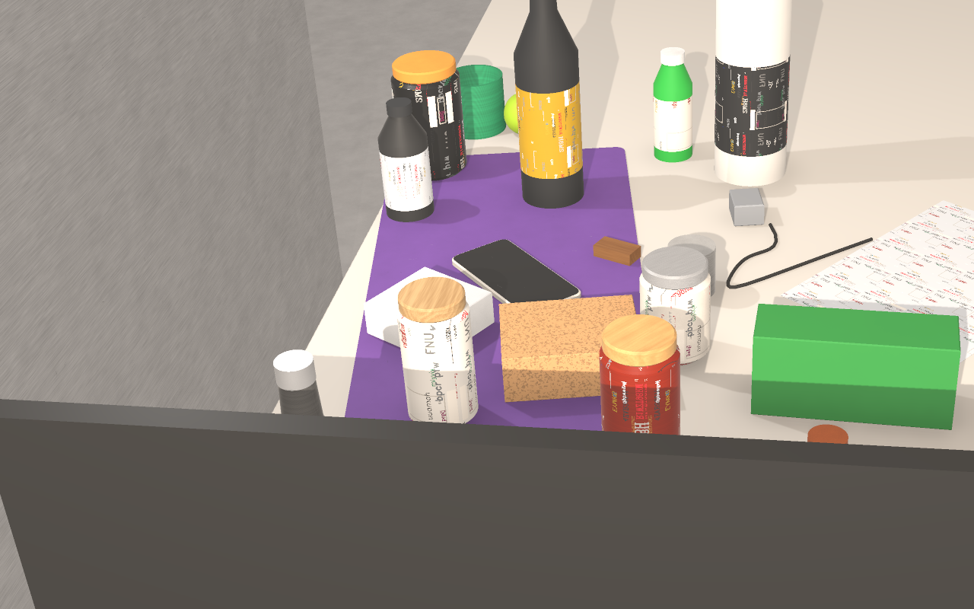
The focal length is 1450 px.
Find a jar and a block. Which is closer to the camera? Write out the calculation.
Jar: at (434, 106), depth ~ 179.6 cm
Block: at (855, 365), depth ~ 132.1 cm
Compare the depths: 132.1 < 179.6
Closer to the camera: block
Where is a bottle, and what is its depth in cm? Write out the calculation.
Location: (405, 164)
Edge pixels: (397, 97), (411, 220)
Apparent span = sqrt((411 - 397)**2 + (220 - 97)**2) = 124 px
Real span ~ 15.1 cm
Distance from the camera = focal length * real span / apparent span = 1450 * 15.1 / 124 = 176.6 cm
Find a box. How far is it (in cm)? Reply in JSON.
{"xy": [555, 345], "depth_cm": 140.6}
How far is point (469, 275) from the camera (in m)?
1.628
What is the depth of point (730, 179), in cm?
178.9
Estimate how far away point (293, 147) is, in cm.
250.4
